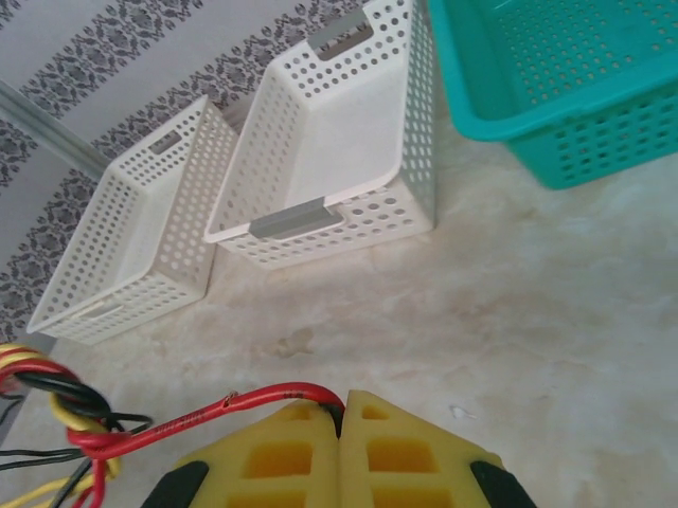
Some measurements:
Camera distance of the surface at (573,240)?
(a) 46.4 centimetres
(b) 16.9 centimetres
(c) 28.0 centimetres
c

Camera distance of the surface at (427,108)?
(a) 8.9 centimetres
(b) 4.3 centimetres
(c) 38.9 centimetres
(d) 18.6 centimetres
c

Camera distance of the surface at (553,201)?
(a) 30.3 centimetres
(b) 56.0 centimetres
a

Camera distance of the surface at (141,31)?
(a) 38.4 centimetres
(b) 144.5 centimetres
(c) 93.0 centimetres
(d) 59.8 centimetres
d

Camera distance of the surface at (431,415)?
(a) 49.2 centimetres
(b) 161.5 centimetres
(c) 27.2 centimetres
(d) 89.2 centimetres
c

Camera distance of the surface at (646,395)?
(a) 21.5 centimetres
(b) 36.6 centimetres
a

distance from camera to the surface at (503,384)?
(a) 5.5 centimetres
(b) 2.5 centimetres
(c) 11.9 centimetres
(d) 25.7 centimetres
d

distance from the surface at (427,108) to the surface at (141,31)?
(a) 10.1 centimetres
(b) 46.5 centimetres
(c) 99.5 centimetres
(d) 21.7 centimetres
b

